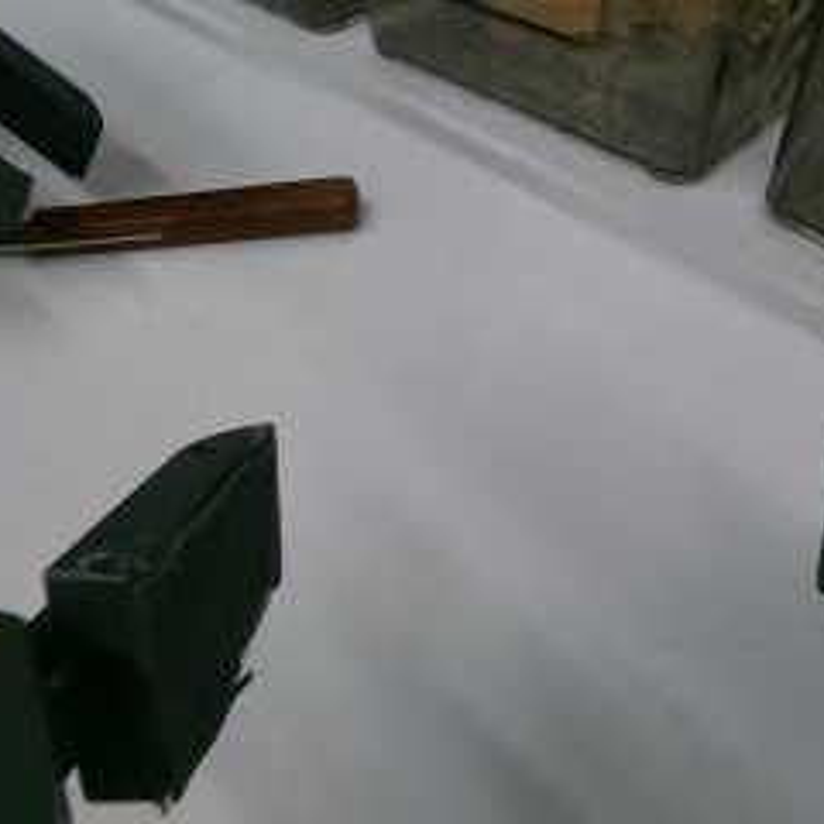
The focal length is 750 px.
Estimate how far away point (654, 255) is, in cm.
20.1
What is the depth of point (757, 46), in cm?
20.3
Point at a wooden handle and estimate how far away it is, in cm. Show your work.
Pixel: (303, 207)
Endpoints: (21, 233), (360, 202)
Apparent size = √((360 − 21)² + (233 − 202)²) = 340 px
Real size ≈ 10.1 cm
Depth = focal length × real size ÷ apparent size = 750 × 10.1 ÷ 340 = 22.3 cm
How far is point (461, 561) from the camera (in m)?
0.147
